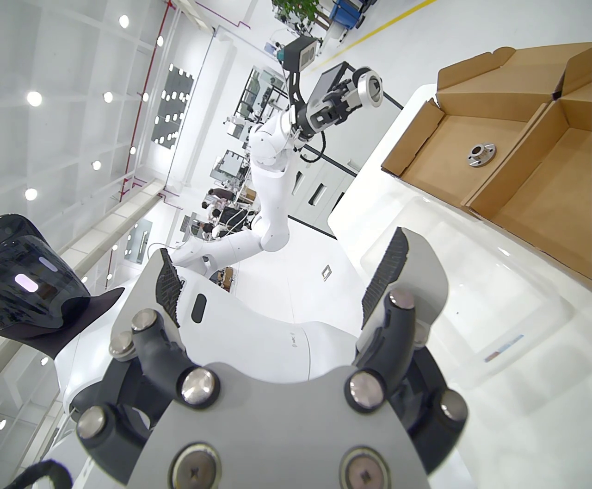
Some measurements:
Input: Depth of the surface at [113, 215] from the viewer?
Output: It's roughly 5192 millimetres from the lens.
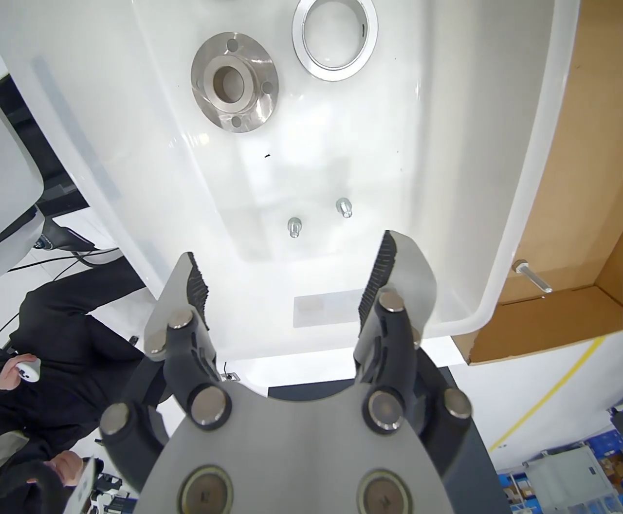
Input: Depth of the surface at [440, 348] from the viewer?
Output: It's roughly 326 millimetres from the lens.
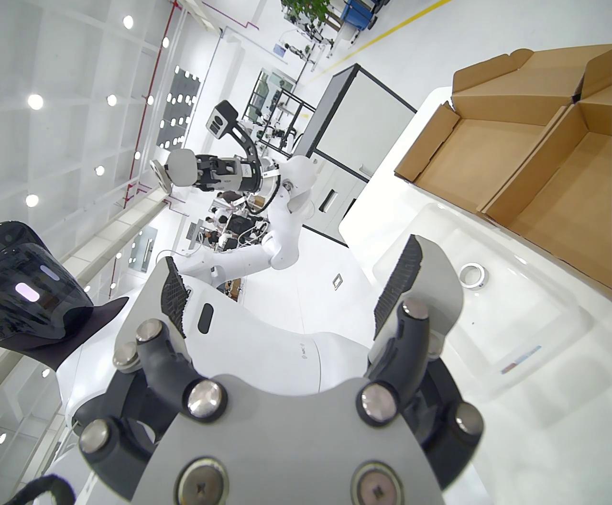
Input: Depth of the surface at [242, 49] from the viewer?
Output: It's roughly 4899 millimetres from the lens.
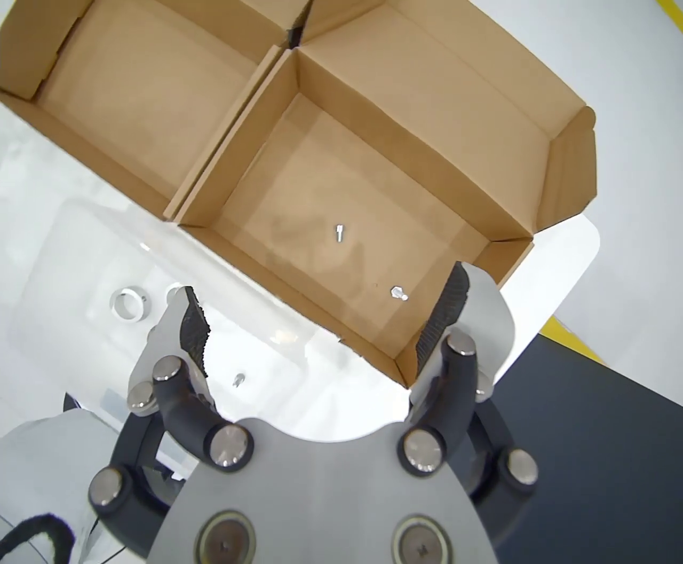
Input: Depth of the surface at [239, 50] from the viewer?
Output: It's roughly 295 millimetres from the lens.
